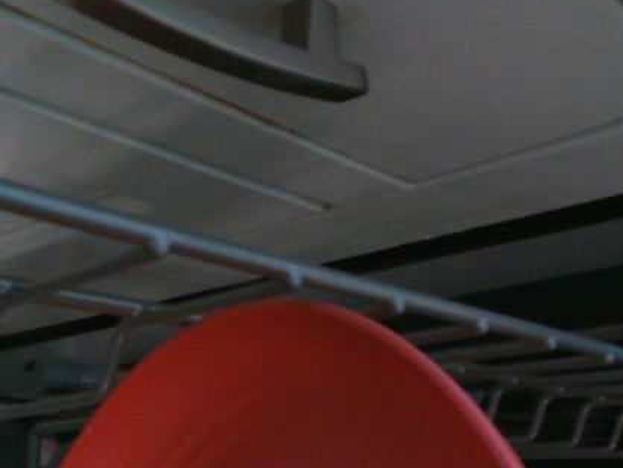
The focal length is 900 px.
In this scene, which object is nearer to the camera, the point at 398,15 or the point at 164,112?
the point at 398,15

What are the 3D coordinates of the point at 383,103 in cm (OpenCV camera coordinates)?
(2.3, -4.1, 28.3)

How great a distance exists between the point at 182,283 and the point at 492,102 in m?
0.254

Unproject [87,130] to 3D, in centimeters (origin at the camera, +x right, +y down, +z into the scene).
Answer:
(-7.4, -3.4, 30.4)

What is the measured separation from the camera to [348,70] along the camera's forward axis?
0.751 feet

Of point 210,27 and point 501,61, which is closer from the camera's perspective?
point 210,27

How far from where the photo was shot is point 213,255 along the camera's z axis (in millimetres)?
163

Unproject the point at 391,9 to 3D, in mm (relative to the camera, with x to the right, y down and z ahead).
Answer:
(20, -57, 233)

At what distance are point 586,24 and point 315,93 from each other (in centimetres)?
7.5

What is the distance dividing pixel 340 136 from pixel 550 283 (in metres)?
0.153

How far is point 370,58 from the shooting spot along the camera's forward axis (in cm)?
25.6

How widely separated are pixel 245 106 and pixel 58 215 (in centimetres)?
15.5

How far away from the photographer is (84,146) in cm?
31.8

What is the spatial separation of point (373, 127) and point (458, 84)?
39mm

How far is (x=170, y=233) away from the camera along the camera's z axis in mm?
157

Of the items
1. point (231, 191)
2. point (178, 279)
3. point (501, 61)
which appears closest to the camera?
point (501, 61)

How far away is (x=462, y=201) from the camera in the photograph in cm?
36.4

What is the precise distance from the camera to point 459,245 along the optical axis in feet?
1.379

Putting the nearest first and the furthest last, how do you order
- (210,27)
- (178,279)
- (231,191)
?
(210,27) < (231,191) < (178,279)

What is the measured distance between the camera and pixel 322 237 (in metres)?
0.409

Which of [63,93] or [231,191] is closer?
[63,93]

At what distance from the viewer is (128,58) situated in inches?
10.34

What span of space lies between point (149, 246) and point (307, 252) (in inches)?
10.83
